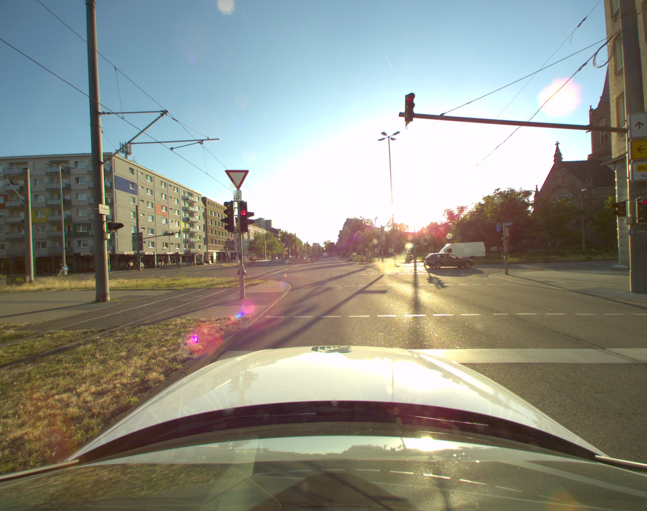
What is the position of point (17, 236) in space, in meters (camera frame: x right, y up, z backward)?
(-54.42, 2.96, -42.38)

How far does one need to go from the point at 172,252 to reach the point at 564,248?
86.8 metres

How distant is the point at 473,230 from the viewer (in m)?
69.3

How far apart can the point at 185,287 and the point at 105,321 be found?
21.2ft

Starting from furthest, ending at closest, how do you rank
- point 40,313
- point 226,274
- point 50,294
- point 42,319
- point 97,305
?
1. point 226,274
2. point 50,294
3. point 97,305
4. point 40,313
5. point 42,319

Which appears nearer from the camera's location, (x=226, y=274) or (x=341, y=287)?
(x=341, y=287)

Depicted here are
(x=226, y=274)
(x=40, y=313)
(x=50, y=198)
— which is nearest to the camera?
(x=40, y=313)

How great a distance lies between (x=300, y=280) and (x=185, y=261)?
65615 millimetres

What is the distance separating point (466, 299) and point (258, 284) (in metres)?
9.80

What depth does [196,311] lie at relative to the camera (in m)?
6.88

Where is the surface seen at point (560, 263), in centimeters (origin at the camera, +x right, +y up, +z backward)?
(2316, -94, -2418)

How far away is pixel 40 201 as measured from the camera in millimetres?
43499

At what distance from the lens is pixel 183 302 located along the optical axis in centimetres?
865

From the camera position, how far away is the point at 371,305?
7189 millimetres

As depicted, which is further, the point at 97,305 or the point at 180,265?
the point at 180,265

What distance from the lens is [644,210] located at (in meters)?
47.0

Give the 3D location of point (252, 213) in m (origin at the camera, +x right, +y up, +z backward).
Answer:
(-2.72, 1.43, -8.77)

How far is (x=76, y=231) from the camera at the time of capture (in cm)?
4321

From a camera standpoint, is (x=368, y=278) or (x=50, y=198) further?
(x=50, y=198)

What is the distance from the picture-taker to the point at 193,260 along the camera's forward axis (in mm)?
67684

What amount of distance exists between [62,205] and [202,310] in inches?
2210

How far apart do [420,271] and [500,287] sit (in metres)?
8.80

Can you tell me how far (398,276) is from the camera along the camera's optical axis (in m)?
15.8
